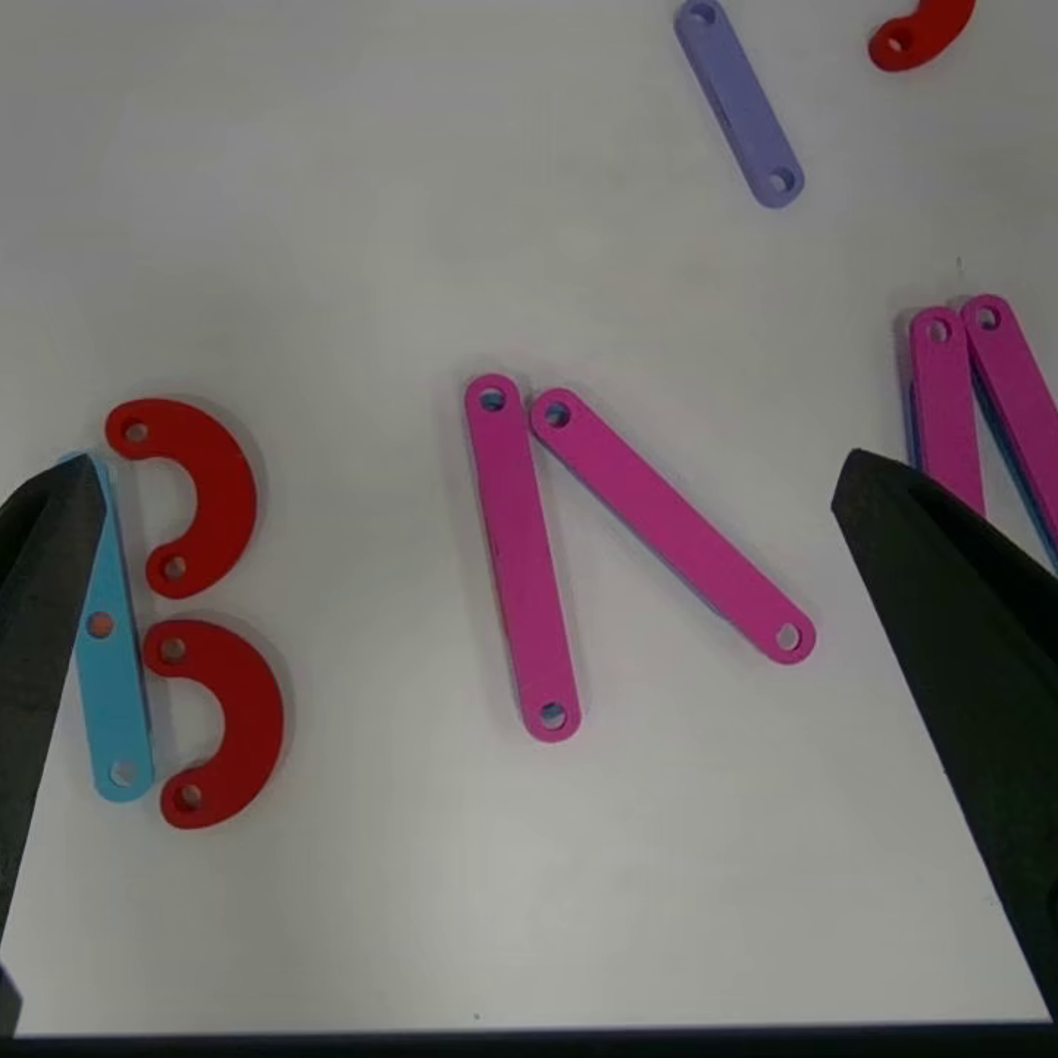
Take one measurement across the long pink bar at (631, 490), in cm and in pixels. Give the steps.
Physical size ≈ 13.3 cm
Edge pixels: (535, 397), (804, 655)
Size in pixels = sqrt((804 - 535)^2 + (655 - 397)^2) = 373 px
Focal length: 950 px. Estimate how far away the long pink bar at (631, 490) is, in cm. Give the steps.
Distance = focal length * physical size / size in pixels = 950 * 13.3 / 373 = 33.9 cm
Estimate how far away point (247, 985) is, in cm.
32.3
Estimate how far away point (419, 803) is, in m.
0.33
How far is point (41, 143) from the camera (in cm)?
35.6
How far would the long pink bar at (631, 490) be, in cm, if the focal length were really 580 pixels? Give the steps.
Distance = focal length * physical size / size in pixels = 580 * 13.3 / 373 = 20.7 cm
